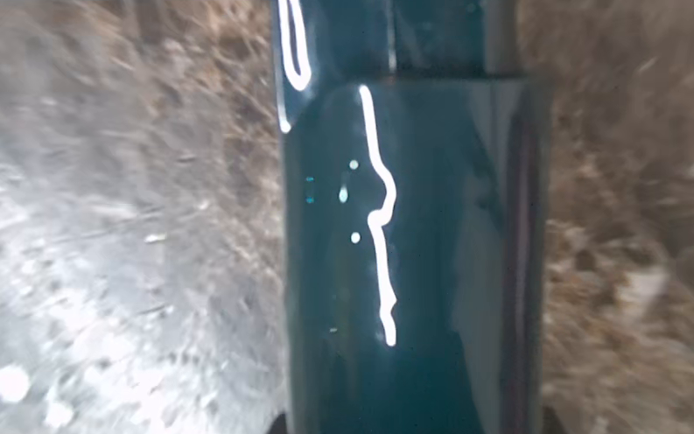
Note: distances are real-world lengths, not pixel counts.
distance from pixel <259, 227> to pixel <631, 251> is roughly 9.0 cm
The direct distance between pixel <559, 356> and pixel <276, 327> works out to 6.8 cm.
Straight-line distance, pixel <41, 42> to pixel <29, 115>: 1.6 cm.
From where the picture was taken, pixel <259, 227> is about 14.4 cm away.
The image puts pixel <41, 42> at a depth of 13.9 cm.
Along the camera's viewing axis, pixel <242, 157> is 14.1 cm out.
